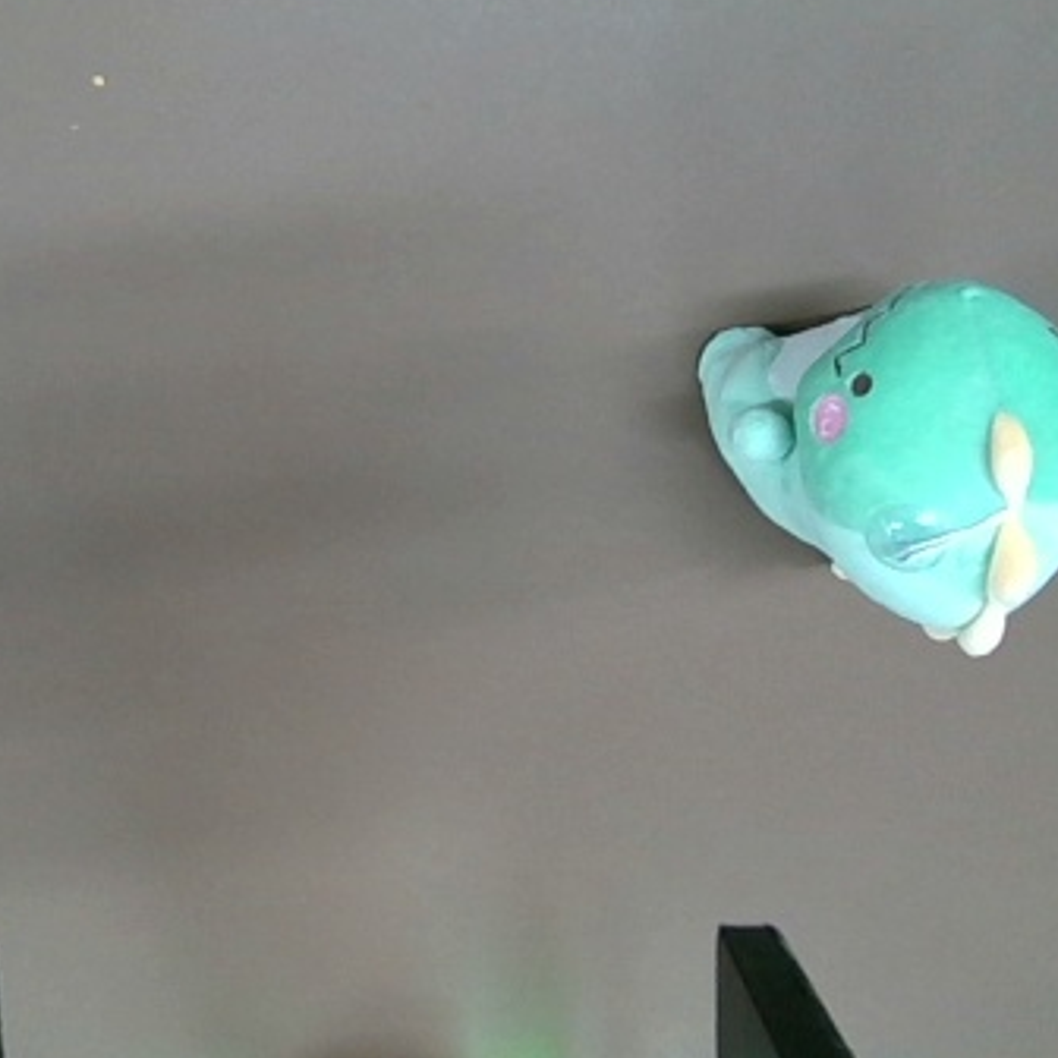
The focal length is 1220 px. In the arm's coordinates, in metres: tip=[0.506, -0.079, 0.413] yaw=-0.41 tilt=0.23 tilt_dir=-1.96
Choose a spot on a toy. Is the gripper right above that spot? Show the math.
Toy: at (917, 432)
Spot straight below the gripper: (400, 332)
Offset right in the picture ≈ 0.174 m
Offset up in the picture ≈ -0.003 m
Picture right, in the arm's axes = (cos(yaw), sin(yaw)) = (cos(-0.41), sin(-0.41)) = (0.917, -0.399)
Picture up, in the arm's axes = (-sin(yaw), cos(yaw)) = (0.399, 0.917)
Move = offset right × picture right + offset up × picture up = 0.174 × (0.917, -0.399) + (-0.003) × (0.399, 0.917) = (0.158, -0.072) m
Goal = tip + move = (0.506, -0.079) + (0.158, -0.072) = (0.664, -0.151) m
Length of the move = √(0.158² + (-0.072)²) = 0.174 m
Lined up (within 0.02 m)? 0.174 ≥ 0.02, so no
